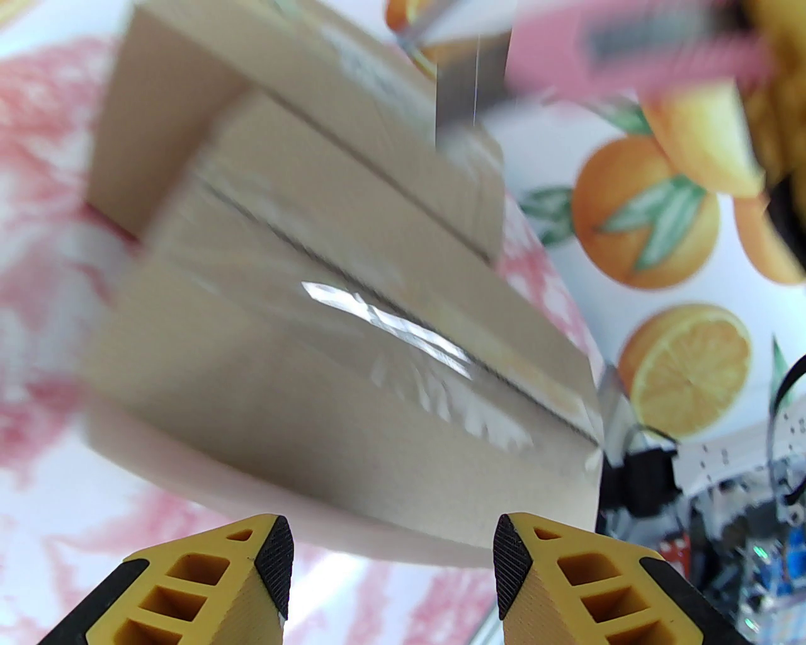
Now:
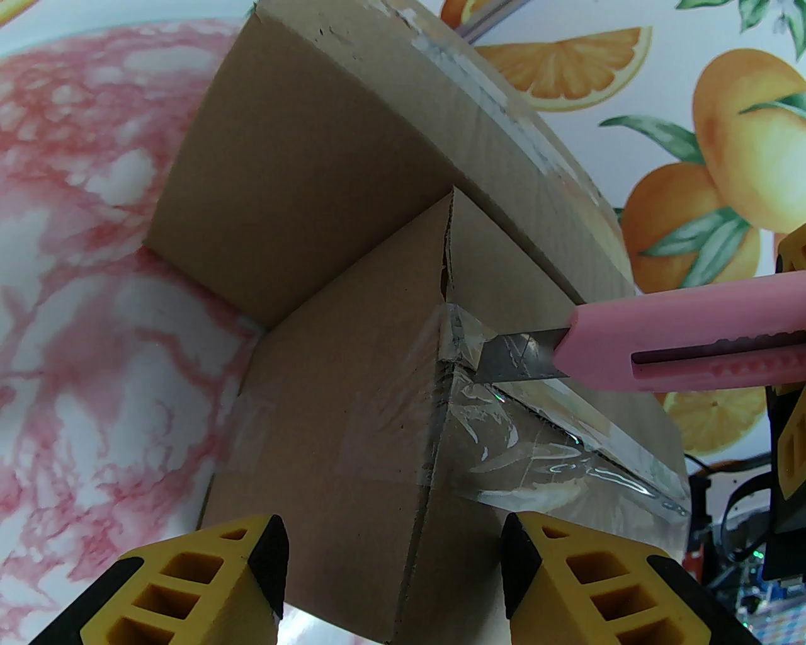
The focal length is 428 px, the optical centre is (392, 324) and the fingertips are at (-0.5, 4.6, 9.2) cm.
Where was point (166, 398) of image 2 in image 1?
[84, 316]
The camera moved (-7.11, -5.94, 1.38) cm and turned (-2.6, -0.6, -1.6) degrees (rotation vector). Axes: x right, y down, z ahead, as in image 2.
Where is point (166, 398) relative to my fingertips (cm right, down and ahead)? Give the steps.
Match in image 1: (84, 316)
Lens distortion: too large to triangulate
Depth by eye ≈ 20.1 cm
Right of the camera ≈ -12.1 cm
Down from the camera ≈ 3.9 cm
From the fingertips = (right, down, depth) - fingertips = (-12.1, 3.9, 20.1) - (-0.5, 4.6, 9.2) = (-11.6, -0.7, 10.9) cm
Is that point where the fingertips would close? no
